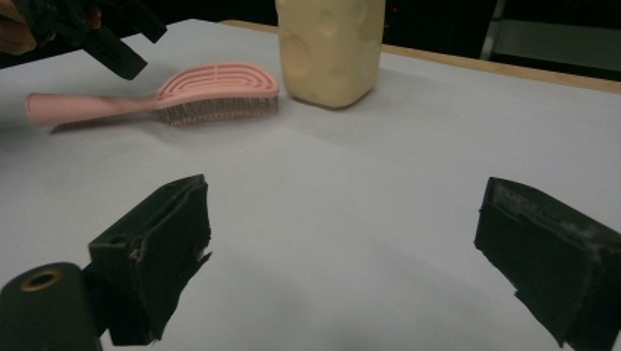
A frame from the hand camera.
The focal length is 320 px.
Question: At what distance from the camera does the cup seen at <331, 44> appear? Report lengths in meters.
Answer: 0.268 m

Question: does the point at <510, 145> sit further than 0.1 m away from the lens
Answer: yes

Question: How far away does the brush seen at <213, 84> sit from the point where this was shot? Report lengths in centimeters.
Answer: 29.5 cm

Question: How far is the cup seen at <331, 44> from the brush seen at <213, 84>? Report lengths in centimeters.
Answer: 11.4 cm

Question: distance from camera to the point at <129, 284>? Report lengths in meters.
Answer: 0.061 m

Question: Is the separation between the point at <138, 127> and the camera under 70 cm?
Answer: yes

